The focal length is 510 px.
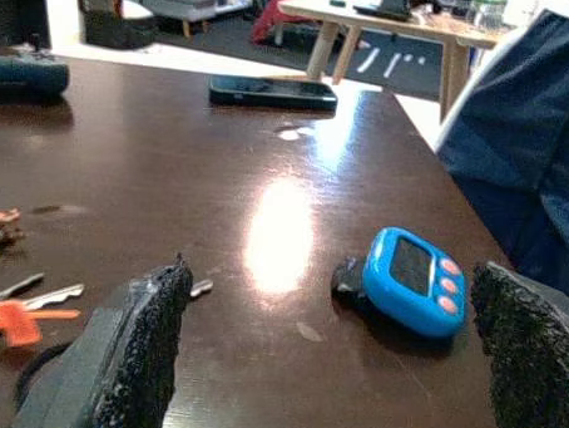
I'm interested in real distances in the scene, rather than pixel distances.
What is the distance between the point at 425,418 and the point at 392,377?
0.092ft

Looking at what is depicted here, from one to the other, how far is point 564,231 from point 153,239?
0.41 metres

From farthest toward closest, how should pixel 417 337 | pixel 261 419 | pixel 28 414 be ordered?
pixel 417 337
pixel 261 419
pixel 28 414

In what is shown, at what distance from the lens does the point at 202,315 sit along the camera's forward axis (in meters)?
0.30

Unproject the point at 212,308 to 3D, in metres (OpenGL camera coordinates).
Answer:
(-0.044, -0.057, -0.305)

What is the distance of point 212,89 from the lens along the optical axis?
66.9 cm

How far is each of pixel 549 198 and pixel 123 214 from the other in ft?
1.42

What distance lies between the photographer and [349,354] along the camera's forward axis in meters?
0.28

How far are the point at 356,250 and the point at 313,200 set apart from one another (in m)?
0.08

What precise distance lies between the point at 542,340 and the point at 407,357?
214 millimetres

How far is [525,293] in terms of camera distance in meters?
0.09

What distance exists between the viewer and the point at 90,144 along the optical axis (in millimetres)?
499

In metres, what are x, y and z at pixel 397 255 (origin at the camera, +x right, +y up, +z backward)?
(0.072, -0.026, -0.324)

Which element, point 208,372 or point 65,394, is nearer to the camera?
point 65,394

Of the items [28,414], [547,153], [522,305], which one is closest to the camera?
[28,414]

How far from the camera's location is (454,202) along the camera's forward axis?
51.4 cm

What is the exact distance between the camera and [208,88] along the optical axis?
28.38 inches

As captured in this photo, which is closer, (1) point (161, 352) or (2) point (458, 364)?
(1) point (161, 352)

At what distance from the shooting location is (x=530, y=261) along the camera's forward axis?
550 mm

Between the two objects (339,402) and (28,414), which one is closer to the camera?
(28,414)

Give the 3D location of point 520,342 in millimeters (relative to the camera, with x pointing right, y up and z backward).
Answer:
(42, -23, -90)

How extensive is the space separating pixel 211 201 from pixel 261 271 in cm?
10.7

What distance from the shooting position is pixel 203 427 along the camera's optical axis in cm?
23.1
